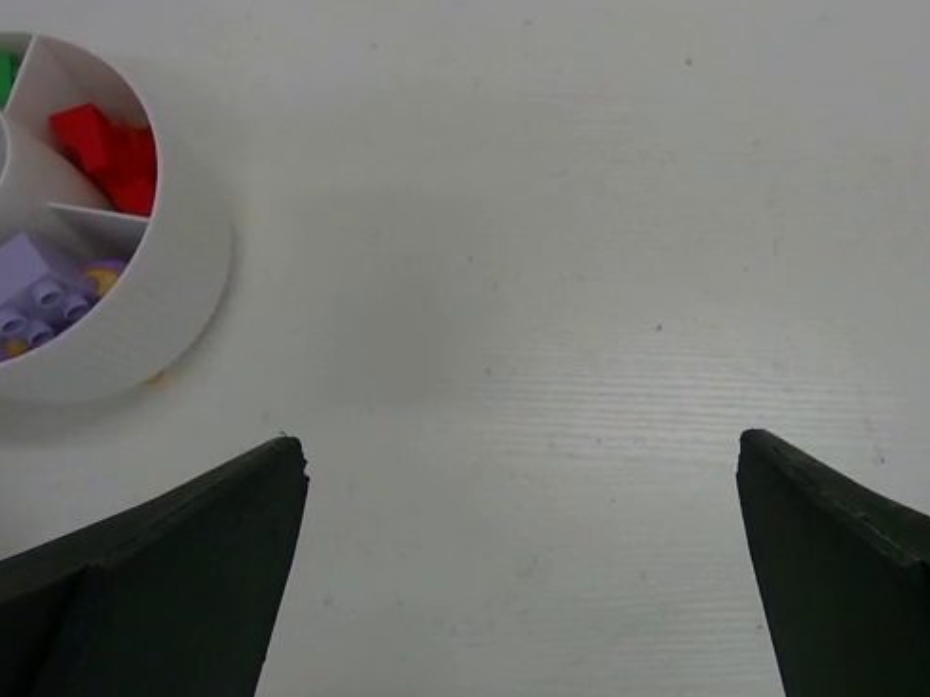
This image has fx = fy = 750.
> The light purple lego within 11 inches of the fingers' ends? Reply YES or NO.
YES
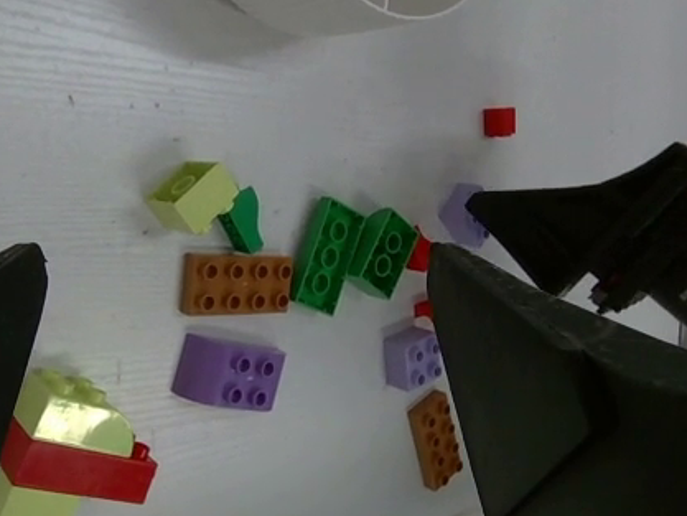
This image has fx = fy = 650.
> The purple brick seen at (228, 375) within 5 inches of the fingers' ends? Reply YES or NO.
NO
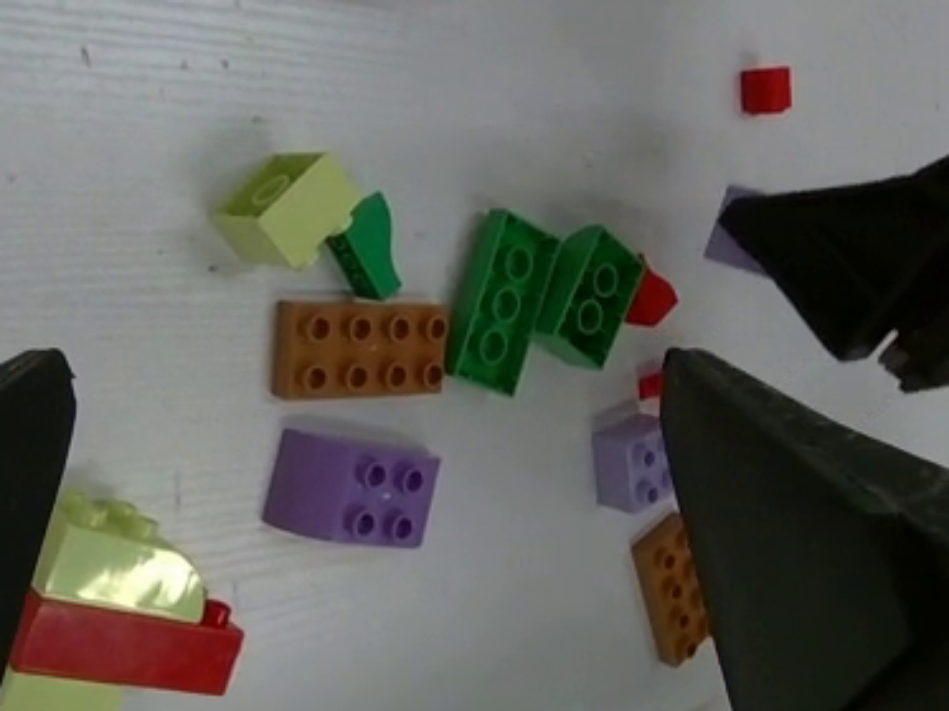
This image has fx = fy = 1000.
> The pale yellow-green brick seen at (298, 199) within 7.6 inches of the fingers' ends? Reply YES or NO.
YES
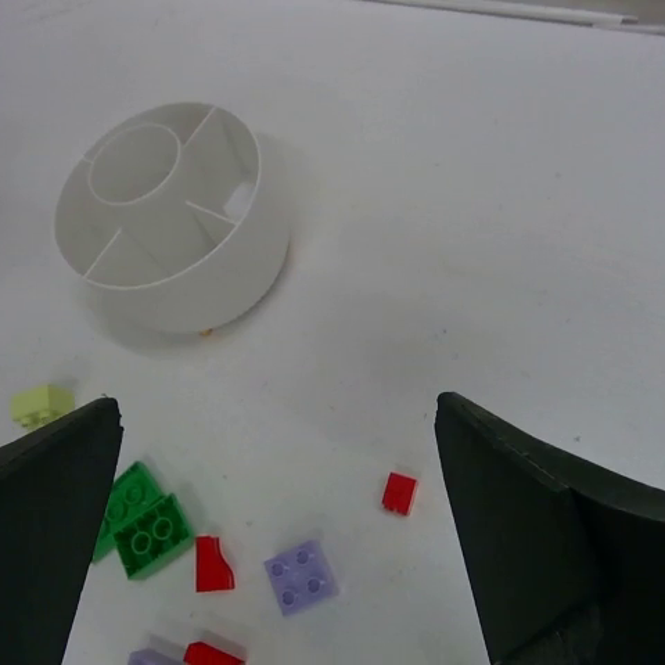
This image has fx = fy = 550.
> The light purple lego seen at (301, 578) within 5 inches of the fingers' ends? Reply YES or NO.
NO
